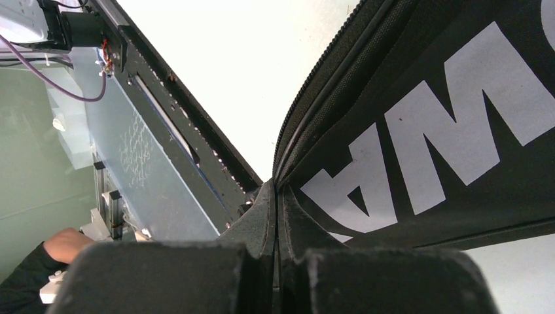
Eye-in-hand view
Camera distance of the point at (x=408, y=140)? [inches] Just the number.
8.4
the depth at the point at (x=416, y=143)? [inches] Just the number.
8.3
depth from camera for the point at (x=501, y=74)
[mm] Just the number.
168
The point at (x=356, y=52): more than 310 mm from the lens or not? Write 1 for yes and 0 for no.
0
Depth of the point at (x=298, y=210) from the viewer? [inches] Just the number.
4.1
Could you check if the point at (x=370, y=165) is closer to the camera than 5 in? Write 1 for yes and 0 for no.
0
